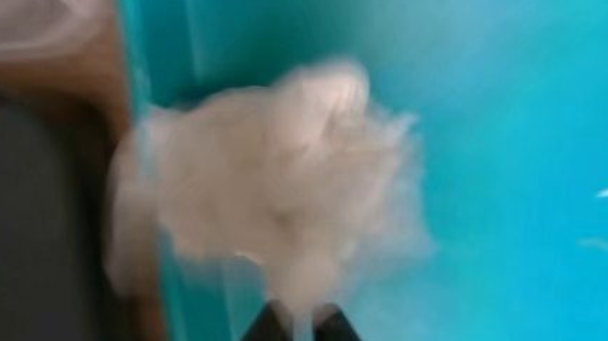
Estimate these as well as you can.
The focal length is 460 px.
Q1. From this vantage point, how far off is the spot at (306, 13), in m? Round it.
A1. 0.13 m

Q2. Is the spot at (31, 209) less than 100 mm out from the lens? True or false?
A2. false

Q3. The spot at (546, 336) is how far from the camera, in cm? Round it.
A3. 15 cm

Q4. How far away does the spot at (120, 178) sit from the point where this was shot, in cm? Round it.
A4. 14 cm

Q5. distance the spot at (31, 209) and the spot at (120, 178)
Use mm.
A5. 34 mm

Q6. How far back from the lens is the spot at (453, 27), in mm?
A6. 129 mm

